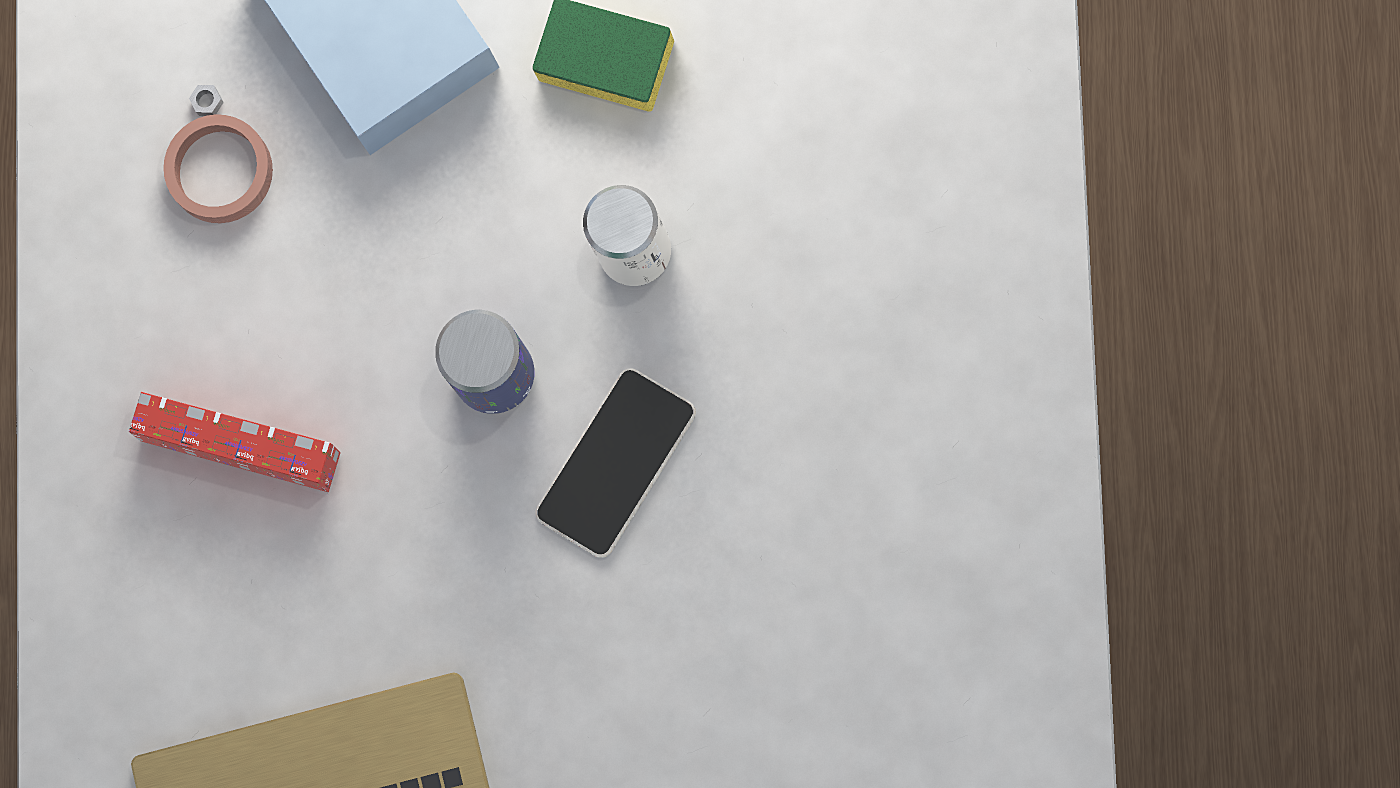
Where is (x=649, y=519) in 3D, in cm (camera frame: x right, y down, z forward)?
(-4.5, 11.1, 384.8)

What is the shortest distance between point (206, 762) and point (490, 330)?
461mm

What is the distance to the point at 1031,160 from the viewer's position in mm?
3876

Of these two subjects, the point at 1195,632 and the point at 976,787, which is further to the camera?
the point at 1195,632

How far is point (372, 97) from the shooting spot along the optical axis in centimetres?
387.5

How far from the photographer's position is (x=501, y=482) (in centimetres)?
386.7

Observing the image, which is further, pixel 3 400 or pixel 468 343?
pixel 3 400

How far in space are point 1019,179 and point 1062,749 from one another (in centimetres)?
51.2

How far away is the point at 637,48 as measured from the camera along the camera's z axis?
388.9 centimetres

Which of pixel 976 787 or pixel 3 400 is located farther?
pixel 3 400

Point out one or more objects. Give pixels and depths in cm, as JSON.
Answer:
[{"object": "nut", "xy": [200, 93], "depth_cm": 395.3}, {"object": "phone", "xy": [615, 462], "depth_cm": 385.2}]

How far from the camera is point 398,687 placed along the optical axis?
383.1 cm

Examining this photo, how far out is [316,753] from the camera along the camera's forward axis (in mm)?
3825

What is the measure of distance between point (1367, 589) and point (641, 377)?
110.5cm

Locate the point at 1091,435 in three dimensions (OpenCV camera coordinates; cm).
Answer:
(34.5, 3.7, 382.5)

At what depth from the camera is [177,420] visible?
3854 mm

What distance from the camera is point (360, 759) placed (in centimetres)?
382.1

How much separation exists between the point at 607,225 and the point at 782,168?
204 mm
